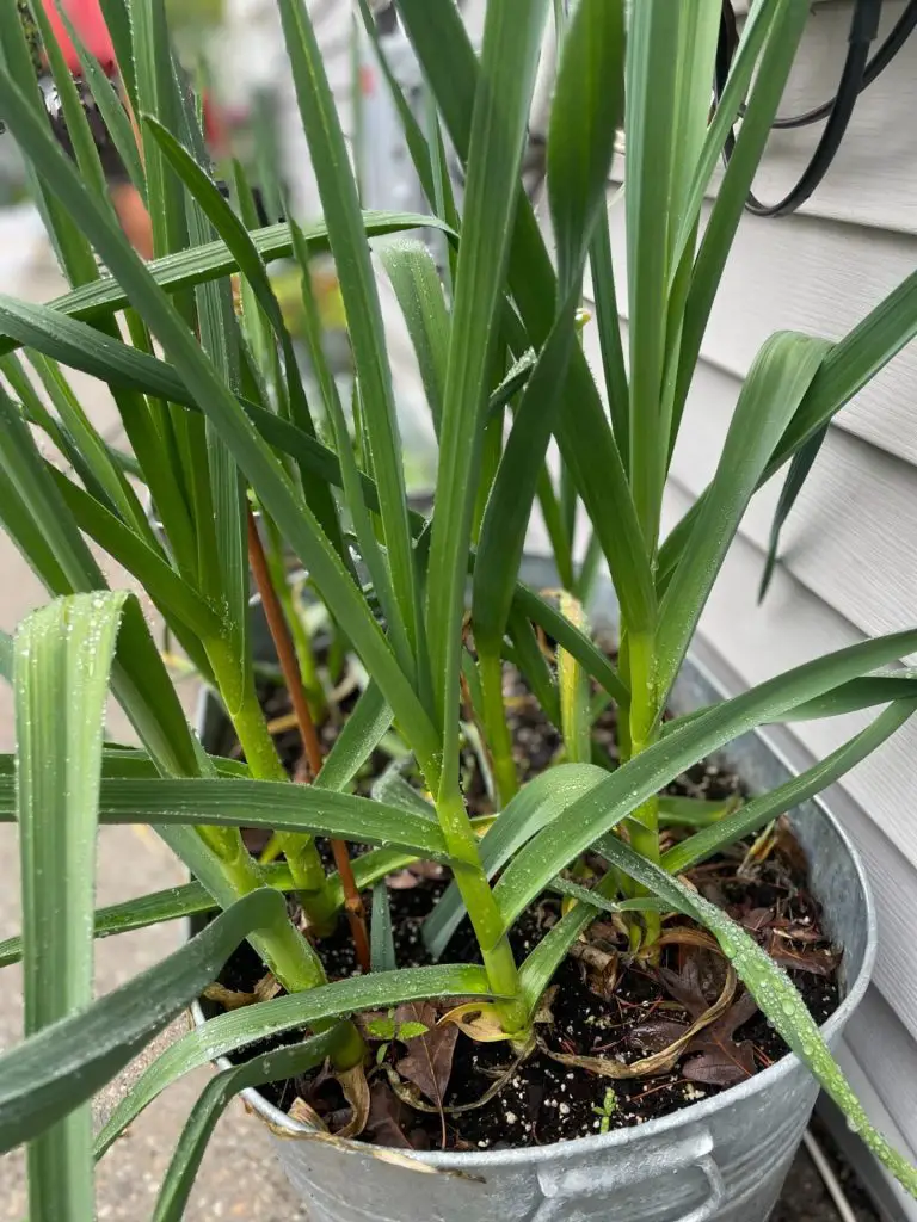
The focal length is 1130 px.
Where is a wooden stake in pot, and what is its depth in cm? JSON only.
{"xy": [303, 724], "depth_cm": 66.7}
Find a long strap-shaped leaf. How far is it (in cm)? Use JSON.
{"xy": [62, 853], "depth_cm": 38.3}
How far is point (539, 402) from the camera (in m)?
0.47
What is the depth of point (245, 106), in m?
0.67
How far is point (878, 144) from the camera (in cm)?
65.1
